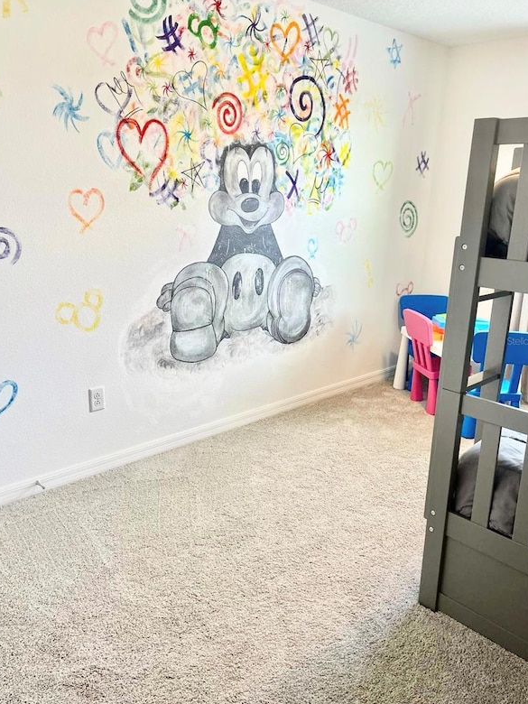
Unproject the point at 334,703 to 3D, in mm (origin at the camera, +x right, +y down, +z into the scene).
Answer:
(182, 908, 1596)

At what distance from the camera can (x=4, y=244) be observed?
228 cm

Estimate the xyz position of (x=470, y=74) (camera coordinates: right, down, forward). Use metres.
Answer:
(1.28, -1.72, 3.75)

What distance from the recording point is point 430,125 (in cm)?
388

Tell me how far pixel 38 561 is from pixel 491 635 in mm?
1495

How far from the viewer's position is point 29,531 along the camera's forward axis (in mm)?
2311

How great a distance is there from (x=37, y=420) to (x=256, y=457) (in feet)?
3.34

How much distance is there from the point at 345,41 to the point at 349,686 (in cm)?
299

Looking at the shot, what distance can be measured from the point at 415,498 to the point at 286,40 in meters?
2.24

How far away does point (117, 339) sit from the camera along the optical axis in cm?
271

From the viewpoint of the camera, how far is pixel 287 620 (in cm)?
189

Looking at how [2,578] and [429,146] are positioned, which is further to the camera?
[429,146]

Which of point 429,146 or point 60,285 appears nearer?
point 60,285

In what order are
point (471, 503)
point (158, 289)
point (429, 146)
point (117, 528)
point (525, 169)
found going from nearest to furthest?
point (525, 169) → point (471, 503) → point (117, 528) → point (158, 289) → point (429, 146)

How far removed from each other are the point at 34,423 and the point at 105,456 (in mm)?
390

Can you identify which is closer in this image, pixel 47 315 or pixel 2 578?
pixel 2 578

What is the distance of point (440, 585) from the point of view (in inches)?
76.5

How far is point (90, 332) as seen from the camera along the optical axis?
261cm

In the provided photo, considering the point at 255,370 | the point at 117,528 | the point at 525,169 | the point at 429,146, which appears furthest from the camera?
the point at 429,146

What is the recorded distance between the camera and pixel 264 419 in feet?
11.1

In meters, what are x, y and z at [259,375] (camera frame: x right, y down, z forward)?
(-0.02, 0.12, 3.33)

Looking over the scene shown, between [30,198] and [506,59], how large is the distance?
288 centimetres

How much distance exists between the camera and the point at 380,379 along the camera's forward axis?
4.09 meters
